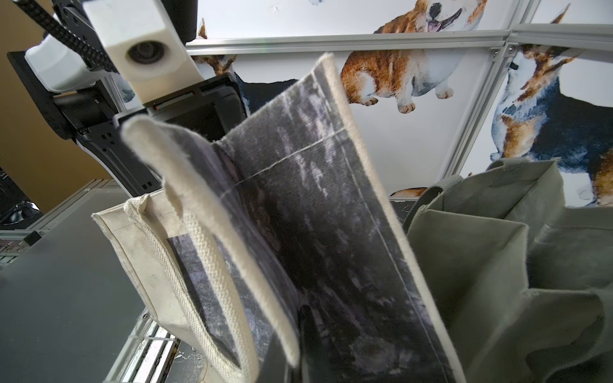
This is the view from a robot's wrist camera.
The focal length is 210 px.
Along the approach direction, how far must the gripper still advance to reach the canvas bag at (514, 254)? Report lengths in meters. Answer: roughly 0.097 meters
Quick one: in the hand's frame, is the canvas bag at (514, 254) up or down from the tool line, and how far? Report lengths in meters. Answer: down 0.051 meters
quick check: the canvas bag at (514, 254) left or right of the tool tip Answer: right
